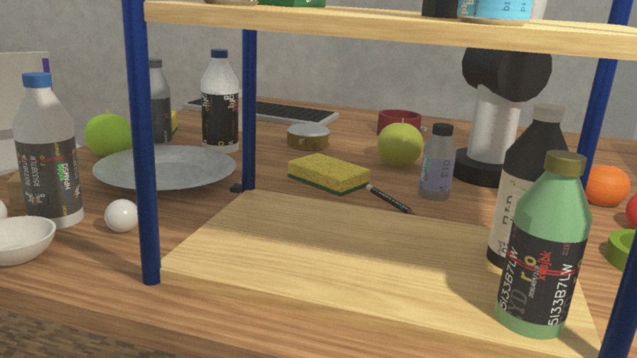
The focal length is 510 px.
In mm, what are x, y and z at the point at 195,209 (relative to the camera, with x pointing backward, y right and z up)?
(-693, -168, -42)

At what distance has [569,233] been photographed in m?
0.406

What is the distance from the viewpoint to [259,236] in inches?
23.50

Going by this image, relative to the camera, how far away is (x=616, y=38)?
0.339 m

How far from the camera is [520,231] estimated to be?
1.406 ft

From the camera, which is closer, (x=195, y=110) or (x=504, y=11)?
(x=504, y=11)

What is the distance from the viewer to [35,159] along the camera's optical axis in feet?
1.916

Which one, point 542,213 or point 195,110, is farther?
point 195,110

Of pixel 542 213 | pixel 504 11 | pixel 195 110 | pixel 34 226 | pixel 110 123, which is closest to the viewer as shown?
pixel 504 11

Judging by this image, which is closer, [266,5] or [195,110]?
[266,5]

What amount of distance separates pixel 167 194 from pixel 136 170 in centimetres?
26.9

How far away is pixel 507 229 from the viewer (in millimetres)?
540

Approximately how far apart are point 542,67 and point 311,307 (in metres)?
0.551

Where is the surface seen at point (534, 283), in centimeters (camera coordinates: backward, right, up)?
(-42.7, 18.1, -8.7)

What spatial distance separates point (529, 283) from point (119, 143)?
0.680 m

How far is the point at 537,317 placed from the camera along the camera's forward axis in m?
0.435

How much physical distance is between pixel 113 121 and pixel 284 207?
36.7cm

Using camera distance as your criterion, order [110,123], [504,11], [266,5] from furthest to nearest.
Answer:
[110,123] > [266,5] > [504,11]

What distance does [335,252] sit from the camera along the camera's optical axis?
570mm

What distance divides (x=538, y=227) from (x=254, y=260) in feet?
0.928

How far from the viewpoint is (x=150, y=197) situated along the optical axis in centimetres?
48.4

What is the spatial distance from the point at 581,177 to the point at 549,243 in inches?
8.84

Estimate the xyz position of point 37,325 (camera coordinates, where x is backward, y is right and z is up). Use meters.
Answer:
(-1.828, -1.008, -0.526)
